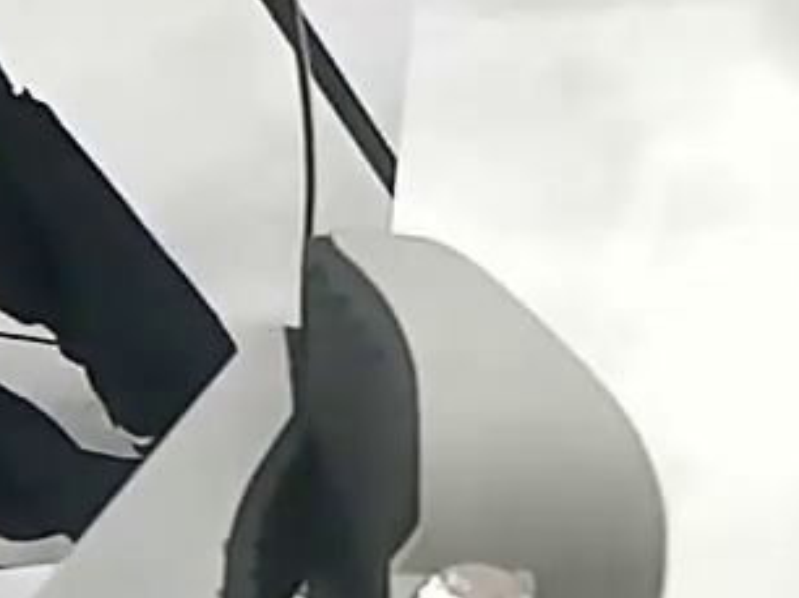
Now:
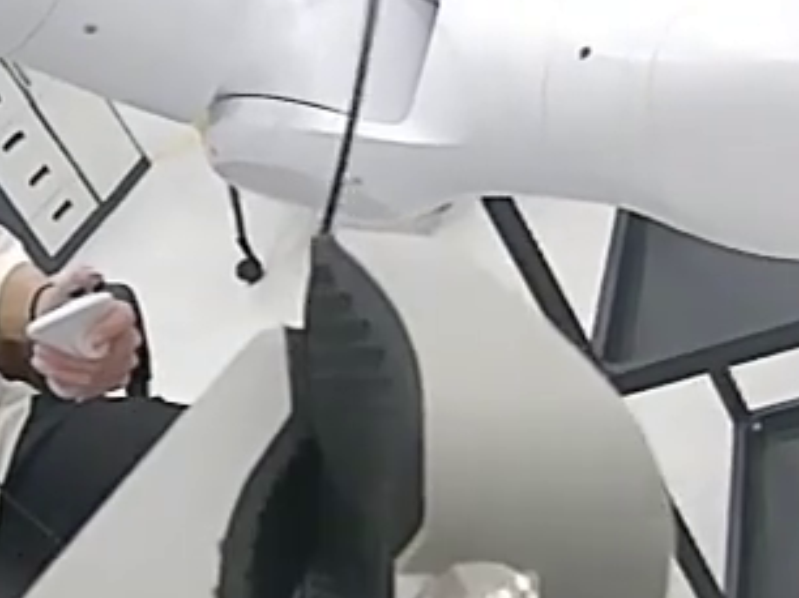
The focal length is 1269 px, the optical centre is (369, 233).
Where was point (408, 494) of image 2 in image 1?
on the gripper
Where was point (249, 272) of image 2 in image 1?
out of view
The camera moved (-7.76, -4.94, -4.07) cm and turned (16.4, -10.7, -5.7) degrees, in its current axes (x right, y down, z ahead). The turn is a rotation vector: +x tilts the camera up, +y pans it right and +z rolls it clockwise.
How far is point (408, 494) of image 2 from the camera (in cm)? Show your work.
Same point in image 1: it moves with the camera, so can't triangulate
Depth: about 8.6 cm
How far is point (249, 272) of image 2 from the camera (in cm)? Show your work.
Same point in image 1: out of view, so can't triangulate
Depth: about 209.3 cm
